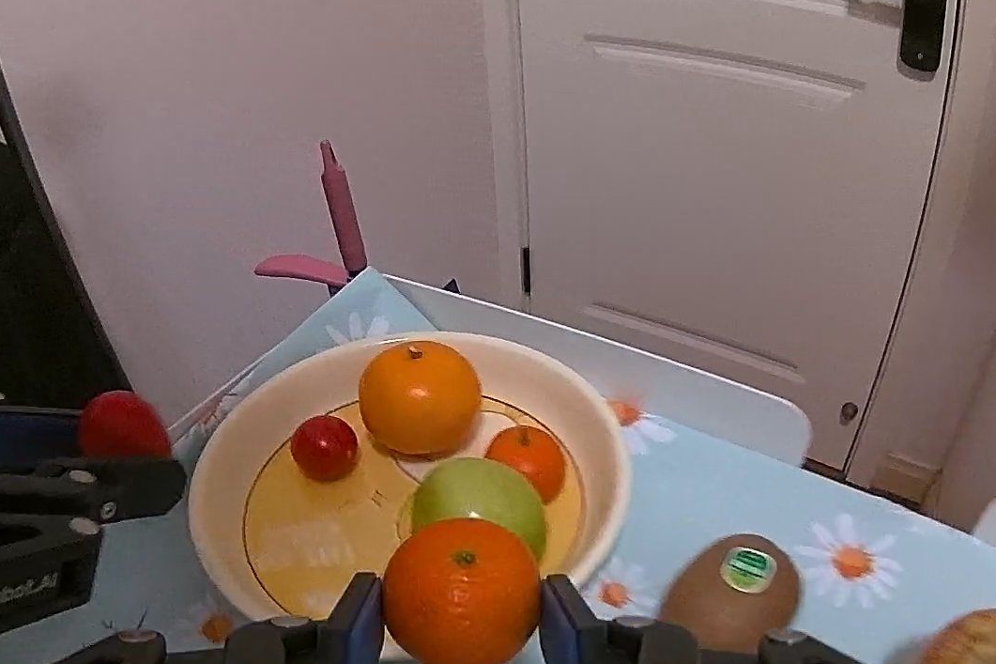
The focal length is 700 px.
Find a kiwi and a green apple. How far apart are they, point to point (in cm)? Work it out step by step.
Kiwi: at (726, 594), depth ≈ 24.5 cm
Green apple: at (485, 488), depth ≈ 26.7 cm
Gap in the image plane ≈ 9.9 cm
Depth gap = 26.7 - 24.5 = 2.2 cm
Straight-line distance = sqrt(gap in the image plane^2 + depth gap^2) = sqrt(9.9^2 + 2.2^2) = 10.1 cm
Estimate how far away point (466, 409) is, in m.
0.336
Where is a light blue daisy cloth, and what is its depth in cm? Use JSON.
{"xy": [887, 574], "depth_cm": 27.5}
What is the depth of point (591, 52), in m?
1.090
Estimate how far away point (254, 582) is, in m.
0.294
